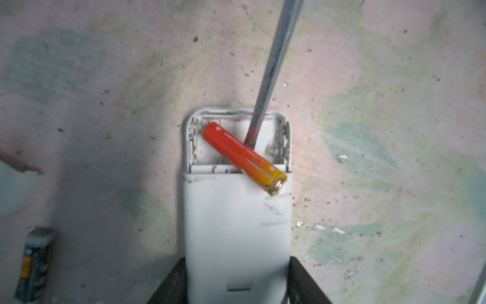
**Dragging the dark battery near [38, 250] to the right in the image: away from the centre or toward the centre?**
Toward the centre

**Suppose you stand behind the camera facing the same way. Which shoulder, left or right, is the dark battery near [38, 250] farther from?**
Right

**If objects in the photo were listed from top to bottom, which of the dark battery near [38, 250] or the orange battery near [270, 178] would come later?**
The dark battery

